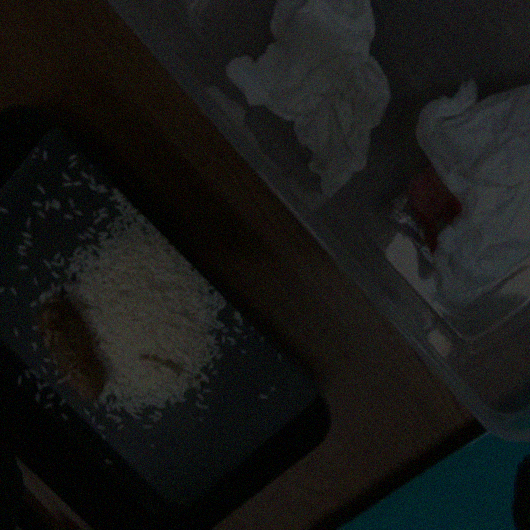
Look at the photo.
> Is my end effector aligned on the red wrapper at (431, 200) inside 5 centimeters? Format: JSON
{"value": false}
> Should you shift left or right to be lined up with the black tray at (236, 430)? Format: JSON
{"value": "left"}
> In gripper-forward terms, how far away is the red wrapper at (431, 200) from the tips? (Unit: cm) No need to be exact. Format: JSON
{"value_cm": 20}
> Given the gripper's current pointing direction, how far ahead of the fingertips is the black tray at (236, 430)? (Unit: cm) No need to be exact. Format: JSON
{"value_cm": 21}
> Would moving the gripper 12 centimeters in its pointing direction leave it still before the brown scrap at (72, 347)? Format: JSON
{"value": true}
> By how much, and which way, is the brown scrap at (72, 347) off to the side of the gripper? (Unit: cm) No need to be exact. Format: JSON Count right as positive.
{"right_cm": -13}
